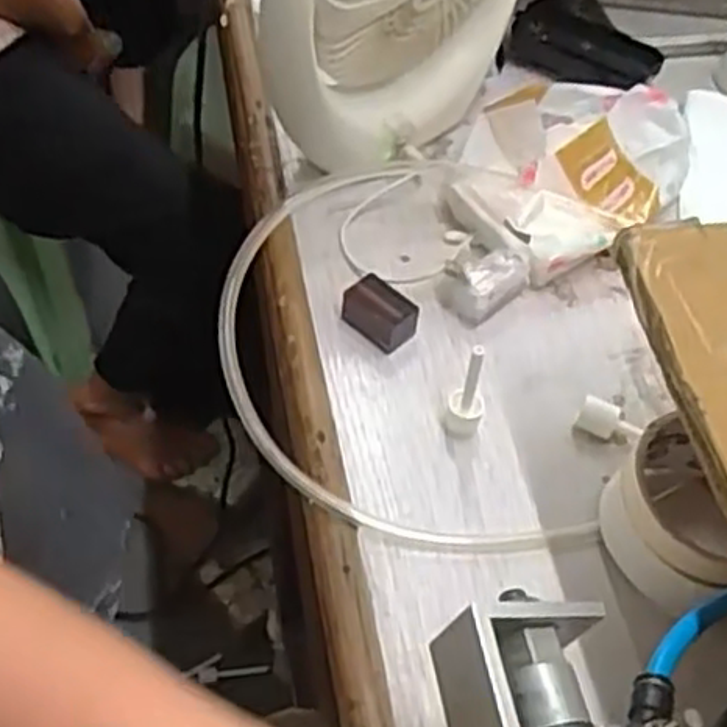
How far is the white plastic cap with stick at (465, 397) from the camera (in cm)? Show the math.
Edges: (483, 347), (453, 437)
Physical size: about 4.8 cm
Size in pixels = sqrt((483 - 453)^2 + (437 - 347)^2) = 95 px
Focal length: about 960 px
Distance from the camera = focal length * physical size / size in pixels = 960 * 4.8 / 95 = 48.5 cm
